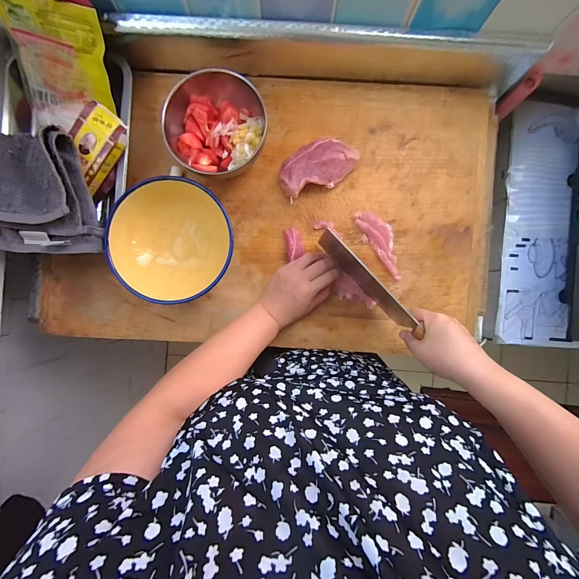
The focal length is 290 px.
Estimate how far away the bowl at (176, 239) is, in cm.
42.7
